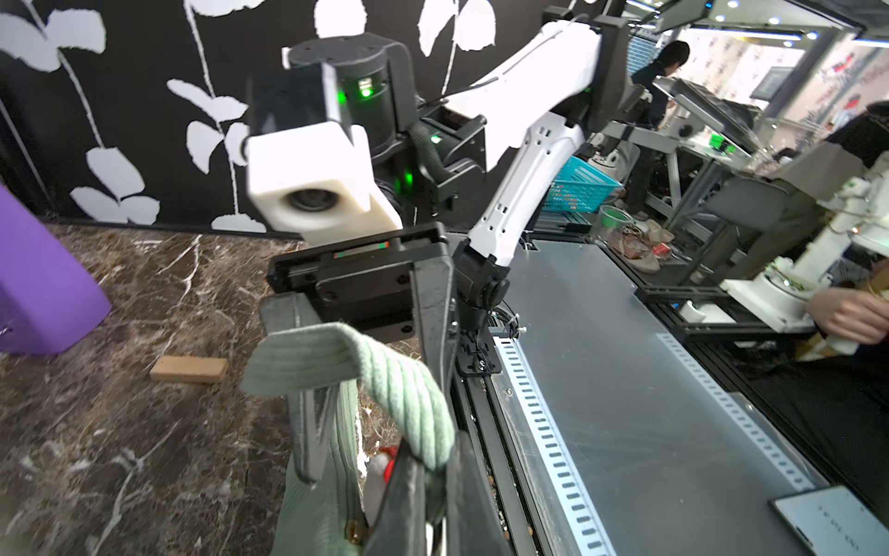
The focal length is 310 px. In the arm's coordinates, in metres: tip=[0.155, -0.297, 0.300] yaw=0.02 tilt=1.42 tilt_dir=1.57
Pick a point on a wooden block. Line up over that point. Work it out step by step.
Wooden block: pixel (174, 369)
Where the gripper would land: (437, 445)
Error right in the picture ≈ -0.280 m
Error up in the picture ≈ 0.195 m
Picture right, in the arm's axes = (cos(yaw), sin(yaw)) = (cos(0.02), sin(0.02)) = (1.000, 0.020)
Picture up, in the arm's axes = (-sin(yaw), cos(yaw)) = (-0.020, 1.000)
Move = error right × picture right + error up × picture up = -0.280 × (1.000, 0.020) + 0.195 × (-0.020, 1.000) = (-0.284, 0.189) m
New position = tip + move = (0.155, -0.297) + (-0.284, 0.189) = (-0.129, -0.108) m
Length of the move = √((-0.284)² + 0.189²) = 0.341 m
Already lined up (within 0.02 m)? 0.341 ≥ 0.02, so no
